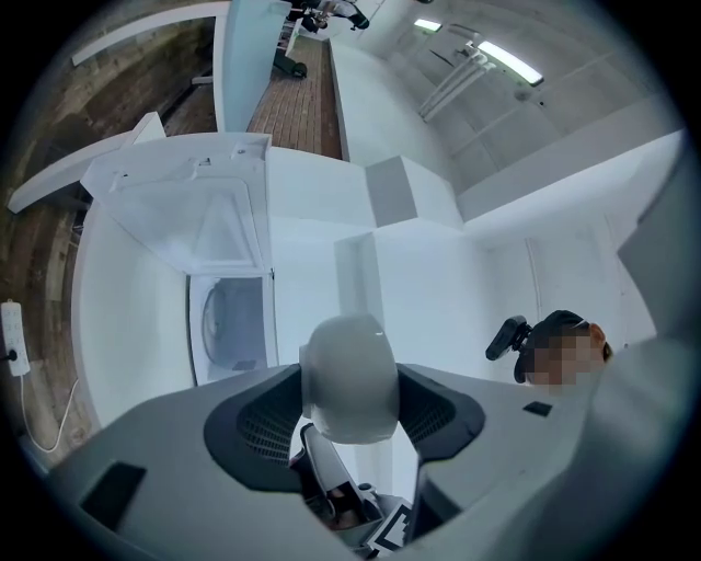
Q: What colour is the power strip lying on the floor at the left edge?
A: The power strip is white.
Q: Using depth, how far is the surface at 416,330 from the surface at 261,238 in cm?
A: 78.9 centimeters
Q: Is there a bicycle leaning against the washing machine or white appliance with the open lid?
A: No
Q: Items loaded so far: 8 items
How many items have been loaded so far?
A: 8 items
Q: depth from camera for the spot @ 348,378
(in cm)
A: 8.6 centimeters
Q: Estimate how far the surface at 377,413 lies from the surface at 493,282 in the physical scene. (in cm)
A: 194.3 centimeters
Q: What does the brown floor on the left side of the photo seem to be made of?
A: Wood or wood-look planks
Q: How far does the surface at 372,401 sit from the spot @ 348,378 in cm?
A: 2.1 centimeters
